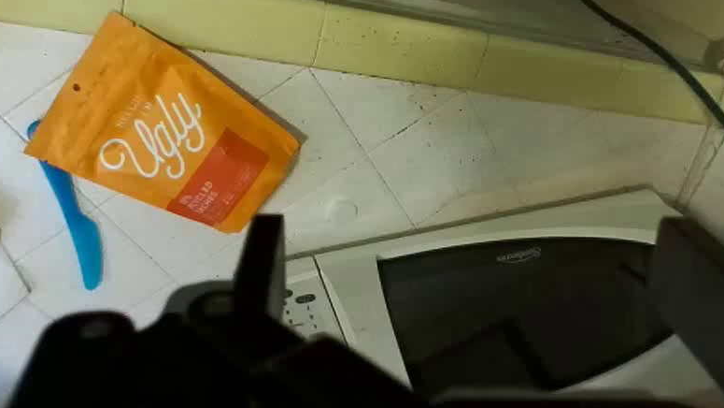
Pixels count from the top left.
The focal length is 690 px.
[INFO] blue knife (x, y): (x=75, y=225)
[INFO] orange pouch (x, y): (x=168, y=132)
[INFO] depth to the spot at (x=281, y=282): 0.151 m
